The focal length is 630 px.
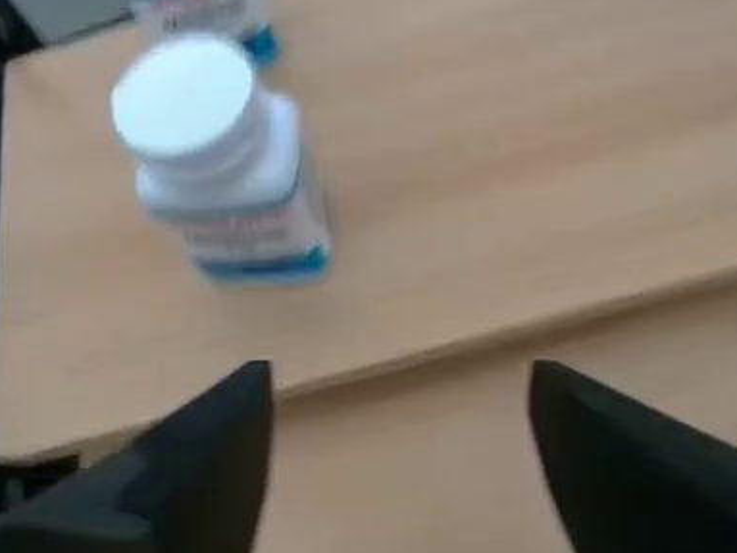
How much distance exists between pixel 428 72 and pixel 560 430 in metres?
0.195

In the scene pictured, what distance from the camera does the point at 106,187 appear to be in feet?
0.835

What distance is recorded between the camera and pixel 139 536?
53mm

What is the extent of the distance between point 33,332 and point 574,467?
0.211m

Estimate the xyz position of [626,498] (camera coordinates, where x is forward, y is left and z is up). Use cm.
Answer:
(7.7, -3.1, -2.7)

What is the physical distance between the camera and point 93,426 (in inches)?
8.38

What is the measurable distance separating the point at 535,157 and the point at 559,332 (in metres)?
0.070

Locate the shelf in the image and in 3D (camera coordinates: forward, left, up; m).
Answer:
[587, 141], at (0.234, -0.081, 0.050)

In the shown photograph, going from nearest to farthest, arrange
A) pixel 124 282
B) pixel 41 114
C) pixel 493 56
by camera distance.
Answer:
pixel 124 282 < pixel 493 56 < pixel 41 114

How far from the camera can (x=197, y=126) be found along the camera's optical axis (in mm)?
162

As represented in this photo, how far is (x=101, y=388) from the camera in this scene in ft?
0.715

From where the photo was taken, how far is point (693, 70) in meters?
0.241

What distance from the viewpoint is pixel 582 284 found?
0.212 m

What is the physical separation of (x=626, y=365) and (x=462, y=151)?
103 mm

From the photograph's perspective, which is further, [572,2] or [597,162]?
[572,2]

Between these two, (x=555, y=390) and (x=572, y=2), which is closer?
(x=555, y=390)

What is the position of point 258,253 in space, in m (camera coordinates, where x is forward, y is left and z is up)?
(0.212, 0.038, 0.008)

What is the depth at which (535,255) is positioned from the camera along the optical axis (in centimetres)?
21.9
